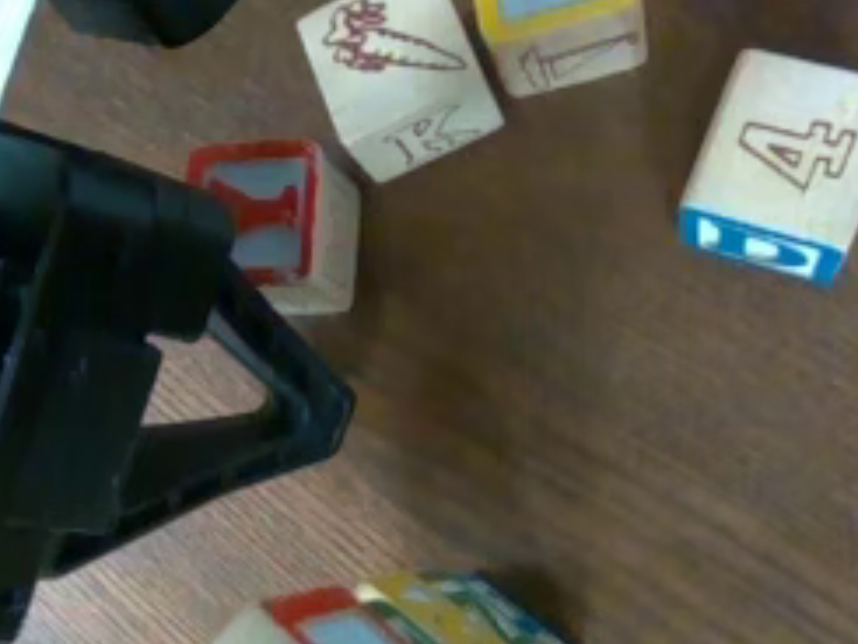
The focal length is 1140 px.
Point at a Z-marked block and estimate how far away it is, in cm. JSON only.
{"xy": [807, 124], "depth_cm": 19.9}
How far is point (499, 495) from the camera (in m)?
0.244
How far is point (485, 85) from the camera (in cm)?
22.4
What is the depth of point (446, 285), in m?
0.251
